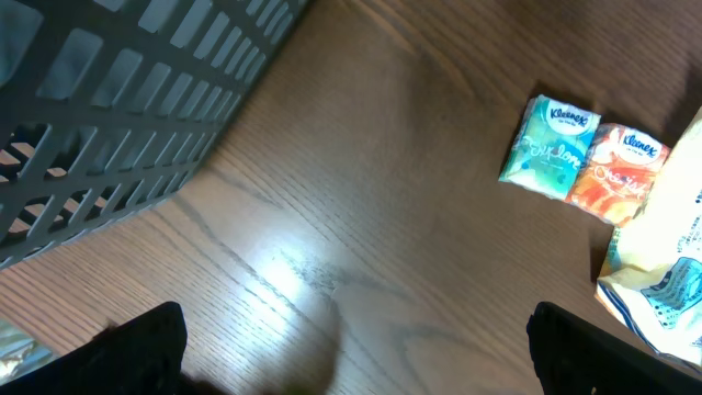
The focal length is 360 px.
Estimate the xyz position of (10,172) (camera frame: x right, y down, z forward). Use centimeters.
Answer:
(-13.1, -1.0, 13.5)

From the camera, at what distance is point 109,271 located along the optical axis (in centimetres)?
34.2

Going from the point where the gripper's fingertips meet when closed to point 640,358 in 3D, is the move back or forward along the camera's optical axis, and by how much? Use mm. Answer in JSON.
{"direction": "back", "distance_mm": 32}

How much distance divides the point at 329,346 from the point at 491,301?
0.160m

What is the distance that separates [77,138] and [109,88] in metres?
0.025

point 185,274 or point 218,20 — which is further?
point 185,274

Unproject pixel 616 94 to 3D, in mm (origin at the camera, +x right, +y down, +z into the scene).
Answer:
(229, -90, 305)

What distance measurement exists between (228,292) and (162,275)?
6.6 cm

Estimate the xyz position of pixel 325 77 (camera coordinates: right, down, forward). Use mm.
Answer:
(-25, -107, 314)

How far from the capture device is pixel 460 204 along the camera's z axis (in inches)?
12.68

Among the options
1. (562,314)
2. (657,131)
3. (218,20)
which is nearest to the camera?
(562,314)

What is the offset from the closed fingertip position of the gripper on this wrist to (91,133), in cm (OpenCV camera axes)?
(-11.4, -6.2, 5.9)

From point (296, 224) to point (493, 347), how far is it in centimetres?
22.0

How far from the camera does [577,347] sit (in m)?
0.075

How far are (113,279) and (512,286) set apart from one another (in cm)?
38.1

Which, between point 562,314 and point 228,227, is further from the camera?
point 228,227

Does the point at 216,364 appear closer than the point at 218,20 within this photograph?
No

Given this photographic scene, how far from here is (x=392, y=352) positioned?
34.2 cm

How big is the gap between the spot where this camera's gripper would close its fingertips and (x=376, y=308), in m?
0.253

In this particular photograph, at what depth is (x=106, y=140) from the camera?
0.550 feet

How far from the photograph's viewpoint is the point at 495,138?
0.314 meters

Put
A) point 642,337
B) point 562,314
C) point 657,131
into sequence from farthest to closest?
1. point 657,131
2. point 642,337
3. point 562,314

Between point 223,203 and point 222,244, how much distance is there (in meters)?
0.039

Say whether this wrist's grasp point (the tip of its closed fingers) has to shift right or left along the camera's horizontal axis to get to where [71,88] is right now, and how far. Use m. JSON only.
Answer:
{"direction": "left", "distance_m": 0.102}

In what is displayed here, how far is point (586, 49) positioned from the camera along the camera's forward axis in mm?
302

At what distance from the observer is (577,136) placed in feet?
0.918

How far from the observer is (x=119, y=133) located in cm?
17.3
